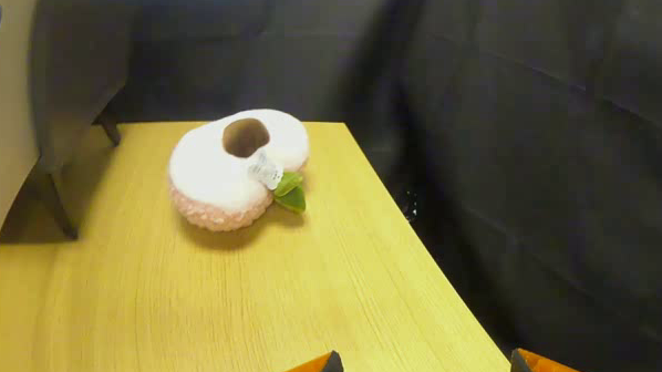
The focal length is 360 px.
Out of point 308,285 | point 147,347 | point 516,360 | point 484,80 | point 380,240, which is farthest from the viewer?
point 484,80

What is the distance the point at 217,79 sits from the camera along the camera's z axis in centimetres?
71.4

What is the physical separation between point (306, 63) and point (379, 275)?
0.596 meters

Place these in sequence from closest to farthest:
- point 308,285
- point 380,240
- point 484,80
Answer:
point 308,285
point 380,240
point 484,80

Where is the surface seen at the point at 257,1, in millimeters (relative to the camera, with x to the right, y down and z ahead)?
(-189, -446, 673)

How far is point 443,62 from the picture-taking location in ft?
2.523

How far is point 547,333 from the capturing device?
577 millimetres

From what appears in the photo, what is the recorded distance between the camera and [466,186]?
739 mm

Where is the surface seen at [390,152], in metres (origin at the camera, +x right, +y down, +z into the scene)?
(0.151, -0.100, 0.912)

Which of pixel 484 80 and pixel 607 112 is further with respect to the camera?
pixel 484 80

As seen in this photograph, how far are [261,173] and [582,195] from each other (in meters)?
0.541

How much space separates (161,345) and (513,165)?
67.7 centimetres

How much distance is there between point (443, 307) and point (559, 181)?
421mm

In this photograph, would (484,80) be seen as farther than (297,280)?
Yes

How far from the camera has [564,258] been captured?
1.814ft

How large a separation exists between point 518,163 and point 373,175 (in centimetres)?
32.0

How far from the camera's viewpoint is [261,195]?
1.220 ft

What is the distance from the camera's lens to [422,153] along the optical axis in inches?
33.15

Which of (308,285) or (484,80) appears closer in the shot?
(308,285)

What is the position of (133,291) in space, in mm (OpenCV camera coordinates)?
(-196, 106, 288)

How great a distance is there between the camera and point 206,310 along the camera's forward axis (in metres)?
0.289

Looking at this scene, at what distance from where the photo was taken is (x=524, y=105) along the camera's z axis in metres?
0.614

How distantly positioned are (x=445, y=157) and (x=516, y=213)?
0.223 meters
